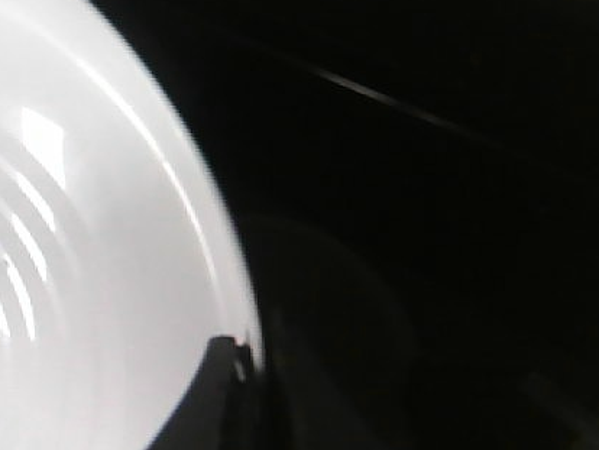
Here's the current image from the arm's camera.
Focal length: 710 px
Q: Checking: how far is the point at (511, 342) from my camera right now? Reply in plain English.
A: Roughly 22.0 centimetres from the viewpoint.
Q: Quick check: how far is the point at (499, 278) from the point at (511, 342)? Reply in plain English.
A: The distance is about 1.9 centimetres.
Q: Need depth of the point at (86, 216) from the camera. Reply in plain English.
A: Estimated at 13.0 centimetres.
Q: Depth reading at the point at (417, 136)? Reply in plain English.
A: The depth is 23.8 centimetres.
